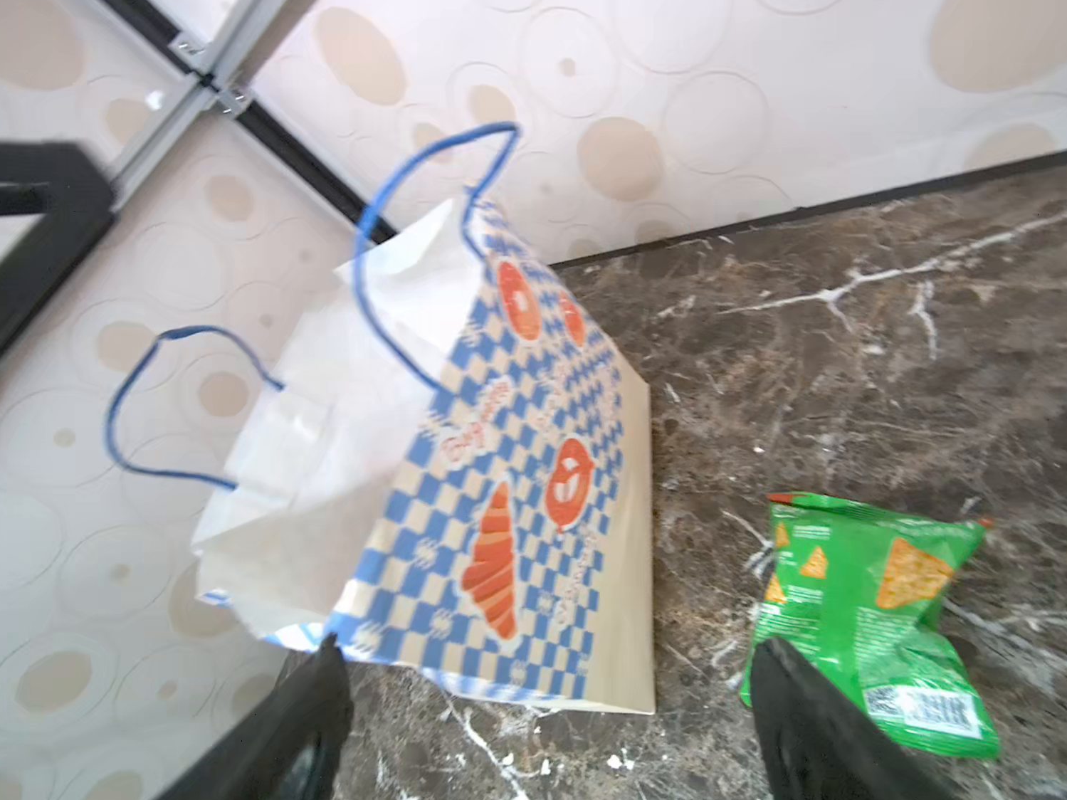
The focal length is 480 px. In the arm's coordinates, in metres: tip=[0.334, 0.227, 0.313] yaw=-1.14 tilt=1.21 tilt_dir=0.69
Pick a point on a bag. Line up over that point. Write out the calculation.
Bag: at (428, 515)
Spot straight below the gripper: (831, 745)
Offset right in the picture ~ -0.097 m
Offset up in the picture ~ 0.072 m
Picture right, in the arm's axes = (cos(yaw), sin(yaw)) = (cos(-1.14), sin(-1.14)) = (0.418, -0.909)
Picture up, in the arm's axes = (-sin(yaw), cos(yaw)) = (0.909, 0.418)
Move = offset right * picture right + offset up * picture up = -0.097 * (0.418, -0.909) + 0.072 * (0.909, 0.418) = (0.025, 0.118) m
New position = tip + move = (0.334, 0.227) + (0.025, 0.118) = (0.359, 0.345) m
Distance to move = sqrt(0.025**2 + 0.118**2) = 0.121 m
Lined up before moving (within 0.02 m)? 0.121 >= 0.02, so no
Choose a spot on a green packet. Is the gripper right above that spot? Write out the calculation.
Green packet: at (869, 563)
Spot straight below the gripper: (831, 745)
Offset right in the picture ~ 0.056 m
Offset up in the picture ~ 0.077 m
Picture right, in the arm's axes = (cos(yaw), sin(yaw)) = (cos(-1.14), sin(-1.14)) = (0.418, -0.909)
Picture up, in the arm's axes = (-sin(yaw), cos(yaw)) = (0.909, 0.418)
Move = offset right * picture right + offset up * picture up = 0.056 * (0.418, -0.909) + 0.077 * (0.909, 0.418) = (0.093, -0.019) m
New position = tip + move = (0.334, 0.227) + (0.093, -0.019) = (0.427, 0.208) m
Distance to move = sqrt(0.093**2 + (-0.019)**2) = 0.095 m
Lined up (within 0.02 m)? 0.095 >= 0.02, so no
